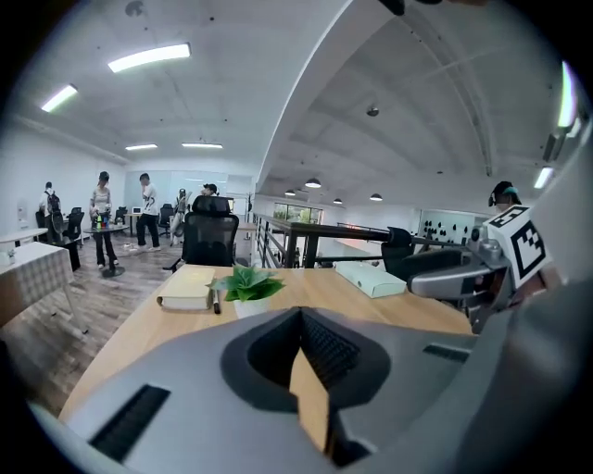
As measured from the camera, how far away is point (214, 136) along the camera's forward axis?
12.072 feet

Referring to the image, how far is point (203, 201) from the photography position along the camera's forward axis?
1.125m

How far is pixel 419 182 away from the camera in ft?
13.604

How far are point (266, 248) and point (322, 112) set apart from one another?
10.793 feet

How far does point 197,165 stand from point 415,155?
23.562 feet

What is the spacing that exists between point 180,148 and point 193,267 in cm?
549.2

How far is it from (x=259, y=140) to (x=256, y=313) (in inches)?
205.67

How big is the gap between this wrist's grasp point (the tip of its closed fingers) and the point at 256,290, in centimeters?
23.1

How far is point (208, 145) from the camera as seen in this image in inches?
123.80

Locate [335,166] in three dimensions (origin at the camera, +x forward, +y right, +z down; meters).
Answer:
(5.147, 1.589, -2.905)

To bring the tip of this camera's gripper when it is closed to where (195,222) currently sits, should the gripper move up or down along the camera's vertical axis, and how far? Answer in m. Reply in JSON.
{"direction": "up", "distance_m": 0.196}

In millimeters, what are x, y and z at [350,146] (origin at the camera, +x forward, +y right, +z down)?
(3744, 1696, -2863)

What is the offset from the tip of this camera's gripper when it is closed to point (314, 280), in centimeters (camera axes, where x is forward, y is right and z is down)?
(56.5, 8.2, 15.7)

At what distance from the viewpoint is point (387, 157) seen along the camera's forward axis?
12.394 feet

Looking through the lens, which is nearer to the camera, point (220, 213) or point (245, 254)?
point (220, 213)

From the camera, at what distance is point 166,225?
146.55 inches

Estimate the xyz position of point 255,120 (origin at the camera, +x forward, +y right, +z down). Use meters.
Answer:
(3.072, -1.127, -3.219)

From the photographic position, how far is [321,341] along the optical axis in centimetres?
7.2

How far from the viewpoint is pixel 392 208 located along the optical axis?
5.265m

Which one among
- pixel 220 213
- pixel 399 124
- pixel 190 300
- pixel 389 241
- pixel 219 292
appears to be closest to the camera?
pixel 190 300

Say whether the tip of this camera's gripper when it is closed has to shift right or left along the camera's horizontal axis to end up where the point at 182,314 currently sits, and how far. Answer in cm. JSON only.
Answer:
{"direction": "left", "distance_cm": 33.1}

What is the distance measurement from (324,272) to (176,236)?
4295 millimetres

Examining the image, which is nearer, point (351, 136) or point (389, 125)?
point (389, 125)

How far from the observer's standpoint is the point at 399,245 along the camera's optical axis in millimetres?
1051

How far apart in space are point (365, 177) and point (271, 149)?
5015 millimetres

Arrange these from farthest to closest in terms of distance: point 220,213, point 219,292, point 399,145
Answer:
point 399,145 → point 220,213 → point 219,292

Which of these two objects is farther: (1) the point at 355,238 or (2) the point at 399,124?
(2) the point at 399,124
